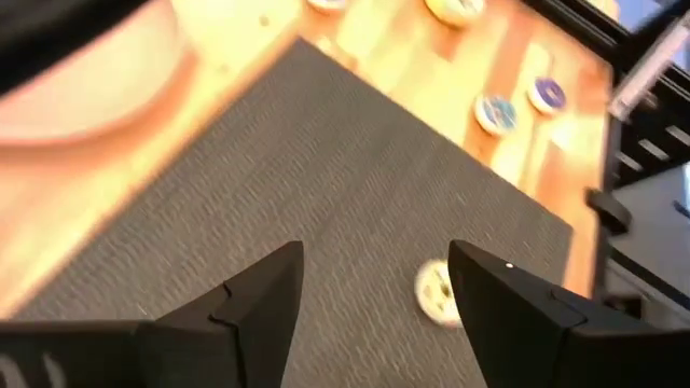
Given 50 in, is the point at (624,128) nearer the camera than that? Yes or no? Yes
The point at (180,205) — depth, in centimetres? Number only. 25.4
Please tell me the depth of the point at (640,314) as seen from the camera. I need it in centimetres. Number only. 29.4
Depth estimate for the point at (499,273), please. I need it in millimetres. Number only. 80
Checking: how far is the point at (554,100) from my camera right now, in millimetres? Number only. 426
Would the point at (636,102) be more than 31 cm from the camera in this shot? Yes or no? Yes
